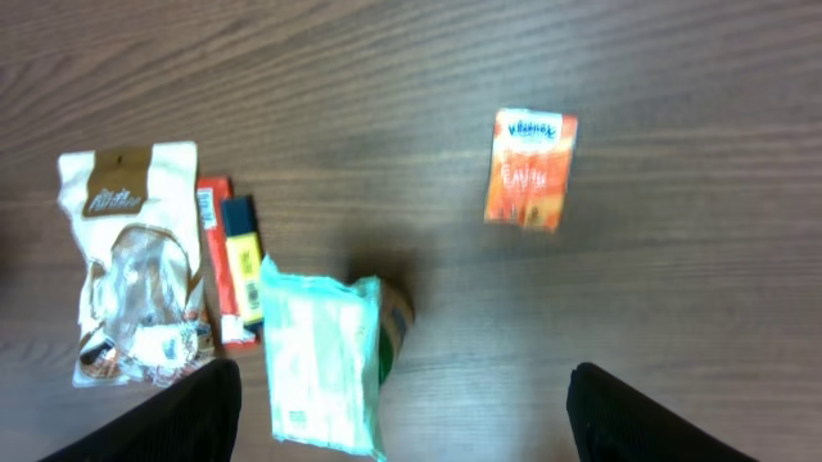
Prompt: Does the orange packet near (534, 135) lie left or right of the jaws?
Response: right

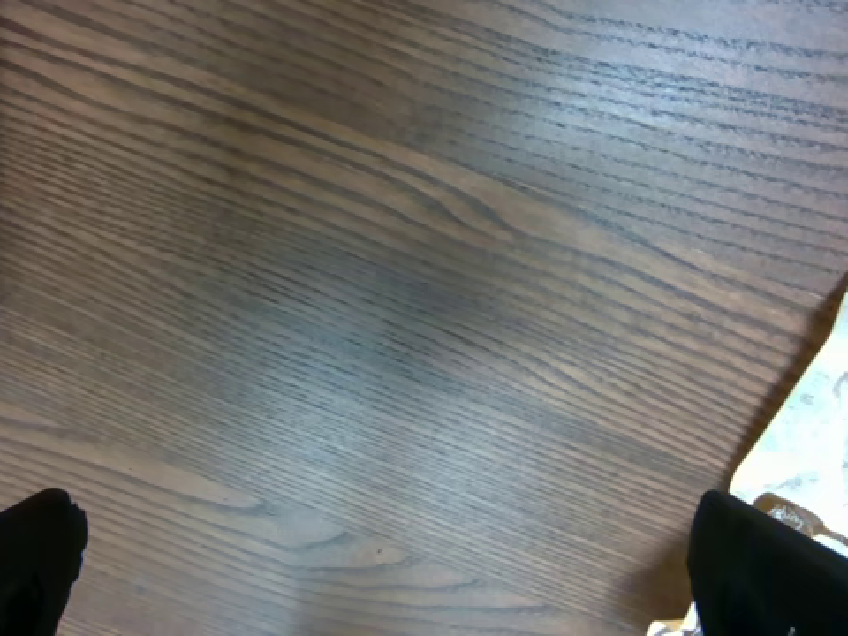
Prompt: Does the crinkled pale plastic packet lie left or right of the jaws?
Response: right

